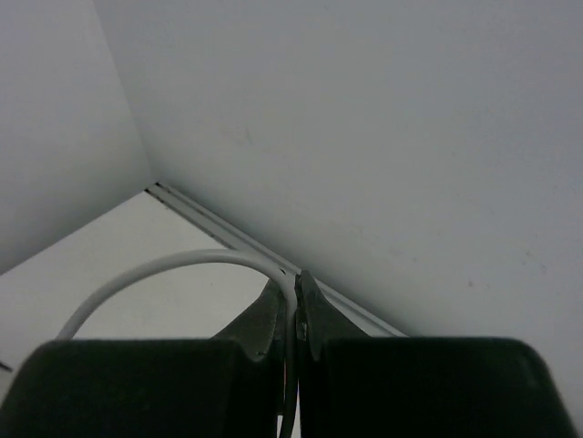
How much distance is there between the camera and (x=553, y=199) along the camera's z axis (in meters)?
0.338

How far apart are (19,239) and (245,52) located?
0.611m

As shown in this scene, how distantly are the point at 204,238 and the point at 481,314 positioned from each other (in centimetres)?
48.5

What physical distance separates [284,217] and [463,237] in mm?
307

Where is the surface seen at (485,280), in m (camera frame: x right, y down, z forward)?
(0.232, 0.072, 0.435)

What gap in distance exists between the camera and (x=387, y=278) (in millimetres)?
550

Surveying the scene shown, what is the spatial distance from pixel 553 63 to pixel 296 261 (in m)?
0.495

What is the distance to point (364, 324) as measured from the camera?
58.2 centimetres

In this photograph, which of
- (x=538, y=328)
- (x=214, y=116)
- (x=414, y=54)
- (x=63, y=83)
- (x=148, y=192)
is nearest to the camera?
(x=414, y=54)

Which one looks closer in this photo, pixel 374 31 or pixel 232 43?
pixel 374 31

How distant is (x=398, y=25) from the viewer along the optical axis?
0.345 metres

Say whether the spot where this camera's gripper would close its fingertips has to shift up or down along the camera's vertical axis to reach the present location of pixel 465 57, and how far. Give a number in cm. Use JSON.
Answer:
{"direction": "up", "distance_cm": 17.3}

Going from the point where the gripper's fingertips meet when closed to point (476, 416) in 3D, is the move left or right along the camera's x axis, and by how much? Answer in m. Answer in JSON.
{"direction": "right", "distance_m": 0.017}

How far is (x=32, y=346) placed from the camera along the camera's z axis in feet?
1.757

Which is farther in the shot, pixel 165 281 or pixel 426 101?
pixel 165 281

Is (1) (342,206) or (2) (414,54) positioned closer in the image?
(2) (414,54)

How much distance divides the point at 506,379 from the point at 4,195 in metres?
0.860

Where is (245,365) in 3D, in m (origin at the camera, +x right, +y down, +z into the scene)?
(-0.006, 0.017, 0.041)

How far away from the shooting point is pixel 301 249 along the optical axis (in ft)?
2.153

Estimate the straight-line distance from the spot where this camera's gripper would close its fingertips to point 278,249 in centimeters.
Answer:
56.1

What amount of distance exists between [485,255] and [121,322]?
53.4cm

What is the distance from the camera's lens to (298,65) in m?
0.444

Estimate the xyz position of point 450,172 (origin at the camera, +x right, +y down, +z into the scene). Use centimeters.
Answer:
(16.9, -5.3, 39.1)

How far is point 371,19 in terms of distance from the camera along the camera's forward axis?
0.358 meters

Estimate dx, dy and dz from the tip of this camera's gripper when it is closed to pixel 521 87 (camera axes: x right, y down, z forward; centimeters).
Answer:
(19.7, -13.9, 15.8)

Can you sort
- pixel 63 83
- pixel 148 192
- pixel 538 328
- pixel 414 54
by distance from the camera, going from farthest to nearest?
pixel 148 192, pixel 63 83, pixel 538 328, pixel 414 54

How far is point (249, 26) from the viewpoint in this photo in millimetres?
462
